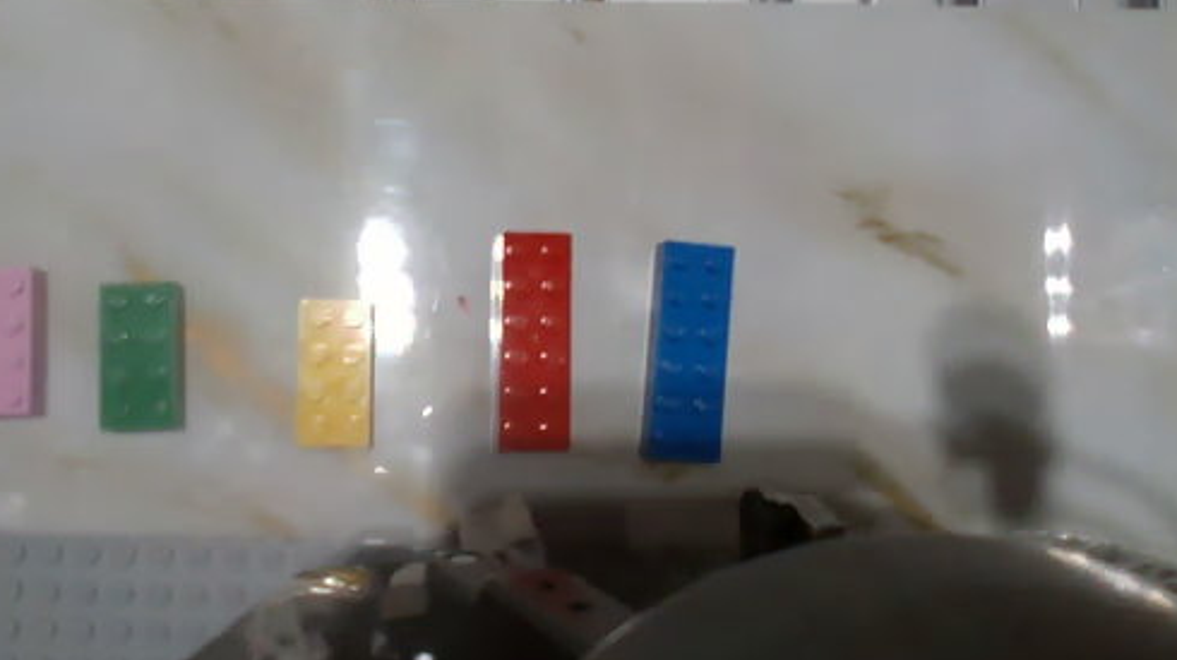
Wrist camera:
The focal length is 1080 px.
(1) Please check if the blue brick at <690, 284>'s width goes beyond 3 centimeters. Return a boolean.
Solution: False
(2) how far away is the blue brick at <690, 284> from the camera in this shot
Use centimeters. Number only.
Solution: 24.3
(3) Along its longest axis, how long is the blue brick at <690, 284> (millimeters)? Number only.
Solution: 48
